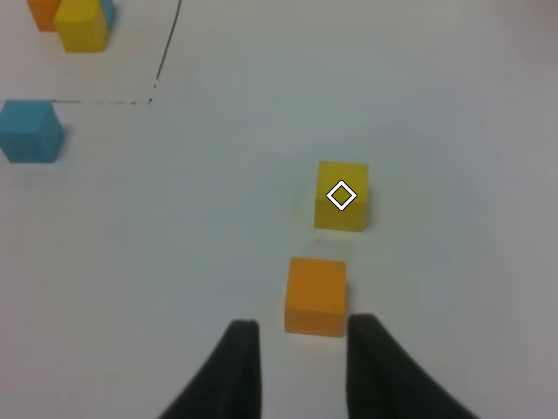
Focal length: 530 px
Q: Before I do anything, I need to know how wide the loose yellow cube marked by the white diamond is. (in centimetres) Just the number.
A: 4.0
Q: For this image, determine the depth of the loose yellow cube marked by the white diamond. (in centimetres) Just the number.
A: 41.4
